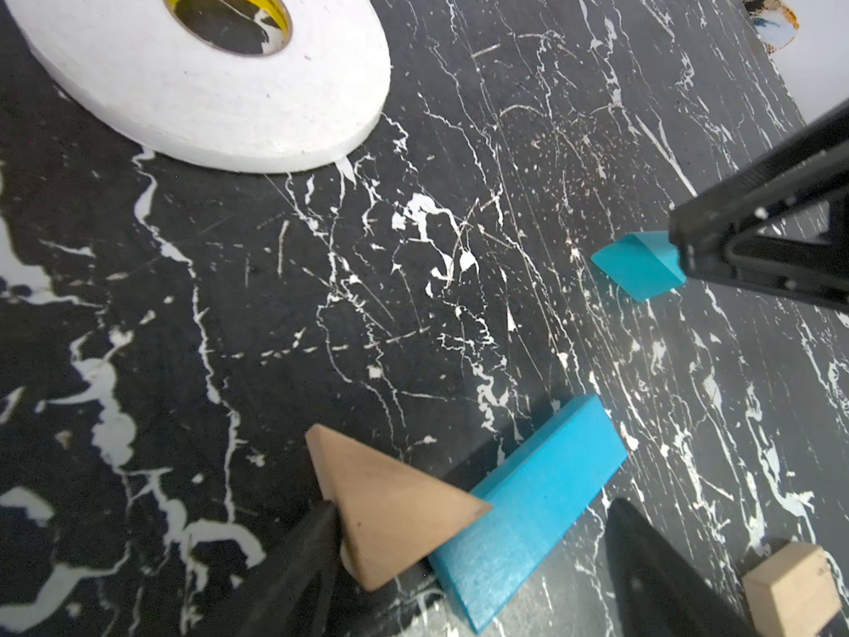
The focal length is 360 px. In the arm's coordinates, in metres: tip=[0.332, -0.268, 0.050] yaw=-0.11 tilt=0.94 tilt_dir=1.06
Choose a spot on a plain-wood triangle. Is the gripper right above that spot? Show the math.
Plain-wood triangle: pixel (405, 511)
Going straight down, the gripper lands at: (461, 515)
Offset right in the image: about -0.017 m
Offset up in the image: about 0.001 m
Image right, in the arm's axes = (cos(yaw), sin(yaw)) = (cos(-0.11), sin(-0.11)) = (0.994, -0.110)
Image up, in the arm's axes = (-sin(yaw), cos(yaw)) = (0.110, 0.994)
Move = offset right * image right + offset up * image up = -0.017 * (0.994, -0.110) + 0.001 * (0.110, 0.994) = (-0.017, 0.003) m
Target = tip + move = (0.332, -0.268) + (-0.017, 0.003) = (0.315, -0.265) m
Distance to move = sqrt((-0.017)^2 + 0.003^2) = 0.017 m
Lined up (within 0.02 m)? 0.017 < 0.02, so yes
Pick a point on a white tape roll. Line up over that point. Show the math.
White tape roll: pixel (278, 113)
Going straight down, the gripper lands at: (461, 515)
Offset right in the image: about -0.067 m
Offset up in the image: about 0.125 m
Image right, in the arm's axes = (cos(yaw), sin(yaw)) = (cos(-0.11), sin(-0.11)) = (0.994, -0.110)
Image up, in the arm's axes = (-sin(yaw), cos(yaw)) = (0.110, 0.994)
Move = offset right * image right + offset up * image up = -0.067 * (0.994, -0.110) + 0.125 * (0.110, 0.994) = (-0.053, 0.132) m
Target = tip + move = (0.332, -0.268) + (-0.053, 0.132) = (0.279, -0.136) m
Distance to move = sqrt((-0.053)^2 + 0.132^2) = 0.142 m
Already lined up (within 0.02 m)? 0.142 >= 0.02, so no
